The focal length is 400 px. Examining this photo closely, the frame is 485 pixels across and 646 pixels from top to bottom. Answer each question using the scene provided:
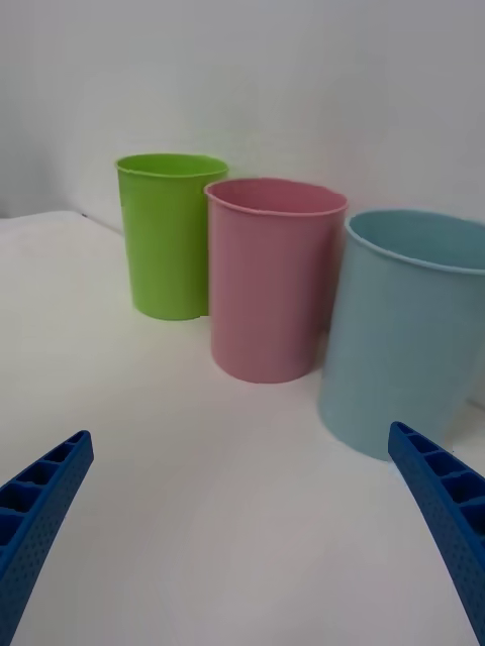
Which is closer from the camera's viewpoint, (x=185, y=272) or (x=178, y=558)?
(x=178, y=558)

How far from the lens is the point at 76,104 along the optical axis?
85.7 cm

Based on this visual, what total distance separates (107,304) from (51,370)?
0.590 ft

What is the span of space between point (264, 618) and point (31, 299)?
0.576m

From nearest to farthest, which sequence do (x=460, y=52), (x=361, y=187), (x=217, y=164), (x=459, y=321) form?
(x=459, y=321), (x=460, y=52), (x=361, y=187), (x=217, y=164)

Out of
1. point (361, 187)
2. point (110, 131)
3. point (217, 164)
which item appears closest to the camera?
point (361, 187)

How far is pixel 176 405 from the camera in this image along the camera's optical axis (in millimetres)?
465

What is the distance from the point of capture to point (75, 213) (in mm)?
1044

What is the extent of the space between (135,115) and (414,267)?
2.119 feet

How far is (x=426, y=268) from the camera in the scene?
0.298 m

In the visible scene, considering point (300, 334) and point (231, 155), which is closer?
point (300, 334)

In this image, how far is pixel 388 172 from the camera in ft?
1.524

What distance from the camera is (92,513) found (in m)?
0.345

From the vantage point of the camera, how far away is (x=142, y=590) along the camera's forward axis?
0.969 ft

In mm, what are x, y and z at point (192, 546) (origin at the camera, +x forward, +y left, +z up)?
(326, 38, -183)

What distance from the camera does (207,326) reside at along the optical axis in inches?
24.25

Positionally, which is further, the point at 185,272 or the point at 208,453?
the point at 185,272

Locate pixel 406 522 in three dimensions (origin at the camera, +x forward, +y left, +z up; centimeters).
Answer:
(35.5, -15.2, -17.8)

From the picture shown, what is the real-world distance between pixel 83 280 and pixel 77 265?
68 mm

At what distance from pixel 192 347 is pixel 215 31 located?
450mm

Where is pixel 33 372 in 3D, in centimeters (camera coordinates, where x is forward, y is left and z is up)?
(49.8, 25.8, -5.9)

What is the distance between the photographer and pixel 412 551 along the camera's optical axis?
0.333m

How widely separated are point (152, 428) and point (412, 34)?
49.7 cm
